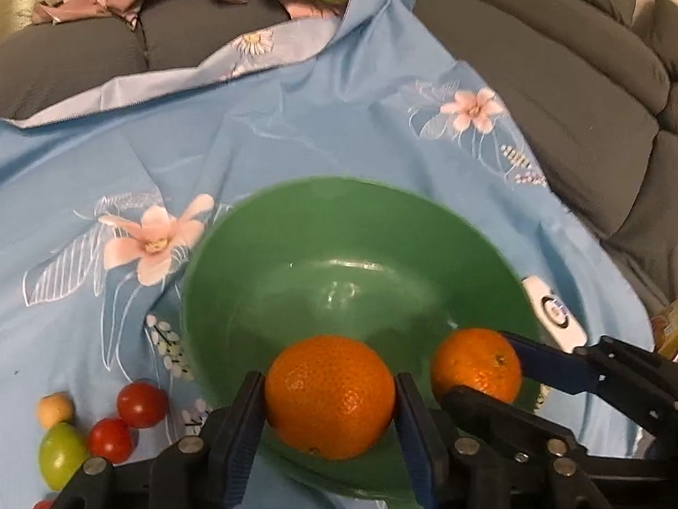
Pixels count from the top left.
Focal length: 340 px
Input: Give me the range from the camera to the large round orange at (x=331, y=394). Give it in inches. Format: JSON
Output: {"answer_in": 3.7}
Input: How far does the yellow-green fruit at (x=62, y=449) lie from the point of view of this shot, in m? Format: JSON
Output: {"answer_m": 0.131}
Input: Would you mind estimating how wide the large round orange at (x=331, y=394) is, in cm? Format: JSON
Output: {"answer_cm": 4.1}
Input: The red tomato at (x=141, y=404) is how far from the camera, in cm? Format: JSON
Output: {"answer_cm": 16.3}
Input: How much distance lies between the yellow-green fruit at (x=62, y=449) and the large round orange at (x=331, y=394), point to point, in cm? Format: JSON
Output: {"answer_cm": 17.0}
